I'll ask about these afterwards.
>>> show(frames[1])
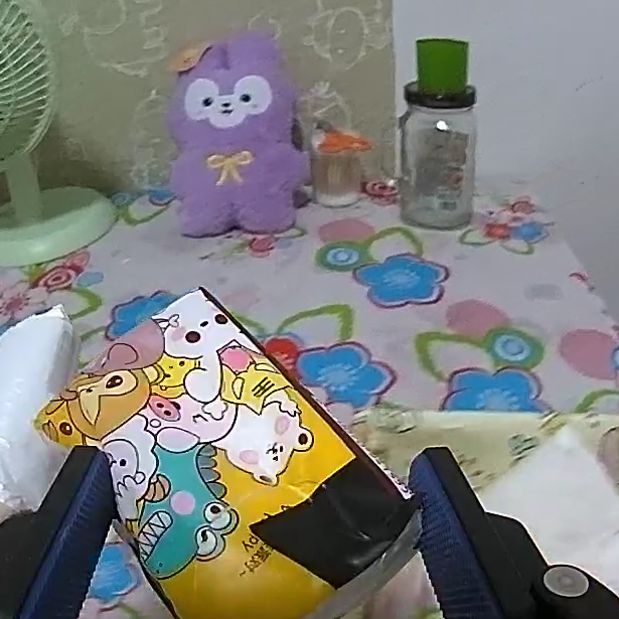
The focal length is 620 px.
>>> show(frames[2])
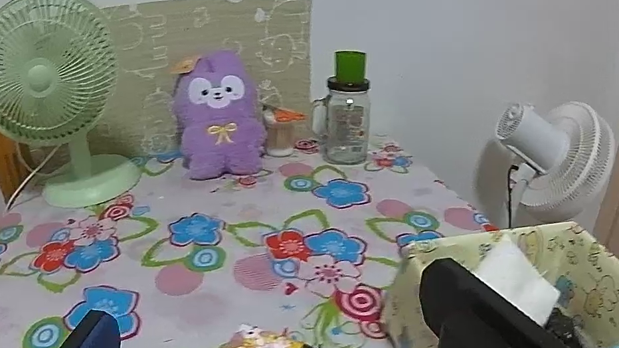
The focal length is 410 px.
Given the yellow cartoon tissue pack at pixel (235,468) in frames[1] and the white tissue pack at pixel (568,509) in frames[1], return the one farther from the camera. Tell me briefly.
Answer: I'd go with the white tissue pack.
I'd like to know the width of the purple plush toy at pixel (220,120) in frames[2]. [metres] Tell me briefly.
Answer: About 0.14 metres.
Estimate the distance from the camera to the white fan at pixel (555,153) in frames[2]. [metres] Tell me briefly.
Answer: The depth is 0.73 metres.
